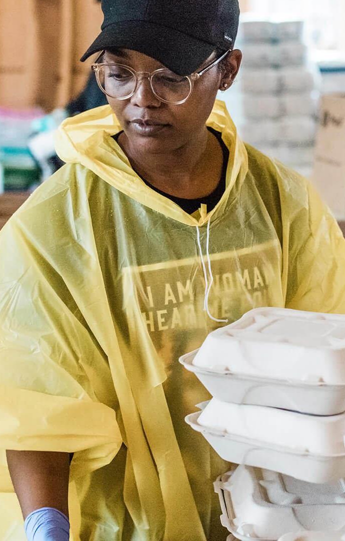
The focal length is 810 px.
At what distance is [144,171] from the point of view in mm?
1355

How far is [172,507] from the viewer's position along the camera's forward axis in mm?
1310

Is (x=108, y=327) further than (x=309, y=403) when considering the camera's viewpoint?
Yes

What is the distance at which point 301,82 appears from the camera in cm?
339

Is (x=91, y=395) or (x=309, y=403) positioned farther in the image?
(x=91, y=395)

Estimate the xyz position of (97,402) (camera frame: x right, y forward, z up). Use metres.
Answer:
(-0.11, 1.21, -0.20)

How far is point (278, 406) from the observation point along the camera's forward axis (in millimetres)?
1041

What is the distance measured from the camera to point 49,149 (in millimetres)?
3445

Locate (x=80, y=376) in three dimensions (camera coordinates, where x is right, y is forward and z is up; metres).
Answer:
(-0.14, 1.25, -0.16)

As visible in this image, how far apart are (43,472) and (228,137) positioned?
696 mm

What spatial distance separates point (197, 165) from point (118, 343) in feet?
1.15

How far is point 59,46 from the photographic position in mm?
3772

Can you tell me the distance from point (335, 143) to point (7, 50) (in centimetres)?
173

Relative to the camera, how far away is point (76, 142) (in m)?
1.34

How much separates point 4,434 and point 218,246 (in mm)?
462

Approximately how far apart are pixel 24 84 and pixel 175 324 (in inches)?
110

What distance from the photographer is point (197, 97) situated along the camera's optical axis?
129cm

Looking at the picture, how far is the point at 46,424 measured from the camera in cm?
116

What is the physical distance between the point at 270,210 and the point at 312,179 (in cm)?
171

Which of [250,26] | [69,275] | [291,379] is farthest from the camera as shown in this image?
[250,26]

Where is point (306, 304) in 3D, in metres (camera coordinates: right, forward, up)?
(0.25, 1.50, -0.06)

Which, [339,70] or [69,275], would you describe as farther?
[339,70]

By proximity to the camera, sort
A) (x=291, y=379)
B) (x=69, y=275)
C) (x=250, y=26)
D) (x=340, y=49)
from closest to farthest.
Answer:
(x=291, y=379) < (x=69, y=275) < (x=250, y=26) < (x=340, y=49)
